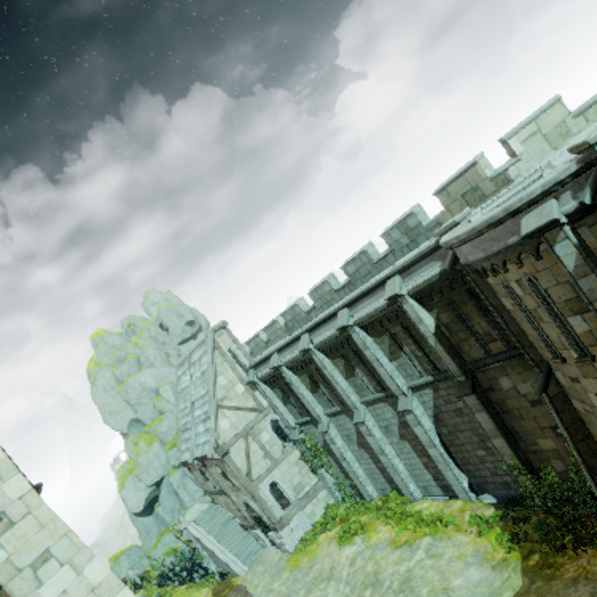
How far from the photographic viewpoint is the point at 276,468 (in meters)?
30.1

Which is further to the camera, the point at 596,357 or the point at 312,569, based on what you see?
the point at 312,569

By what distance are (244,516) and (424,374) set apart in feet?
60.2

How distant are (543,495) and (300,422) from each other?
15.2 m

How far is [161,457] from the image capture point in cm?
4161

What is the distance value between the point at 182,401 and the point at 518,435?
24.4 meters

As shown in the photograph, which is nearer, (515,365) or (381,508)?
(515,365)

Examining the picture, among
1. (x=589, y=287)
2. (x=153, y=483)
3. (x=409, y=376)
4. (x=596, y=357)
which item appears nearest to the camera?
(x=589, y=287)

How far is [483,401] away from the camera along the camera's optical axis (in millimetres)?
18471

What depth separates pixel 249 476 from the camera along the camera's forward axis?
29168 mm

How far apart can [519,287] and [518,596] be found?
995cm

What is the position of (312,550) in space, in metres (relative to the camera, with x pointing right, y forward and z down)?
(0.79, 27.03, 14.01)

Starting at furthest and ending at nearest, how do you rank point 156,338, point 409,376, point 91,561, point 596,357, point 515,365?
1. point 156,338
2. point 409,376
3. point 515,365
4. point 596,357
5. point 91,561

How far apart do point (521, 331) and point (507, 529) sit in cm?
880

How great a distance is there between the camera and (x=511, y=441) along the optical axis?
18416 mm

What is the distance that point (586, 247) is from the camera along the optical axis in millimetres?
10725

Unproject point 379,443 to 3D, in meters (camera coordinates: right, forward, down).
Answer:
(3.96, 24.33, 7.16)

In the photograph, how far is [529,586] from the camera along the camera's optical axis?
15.2 m

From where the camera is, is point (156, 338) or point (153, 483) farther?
point (156, 338)

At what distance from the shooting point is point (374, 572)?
20.7 metres

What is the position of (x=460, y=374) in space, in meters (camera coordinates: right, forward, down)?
(6.02, 18.73, 2.91)

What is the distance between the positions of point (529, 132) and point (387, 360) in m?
9.97

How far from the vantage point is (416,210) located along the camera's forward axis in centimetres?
2172
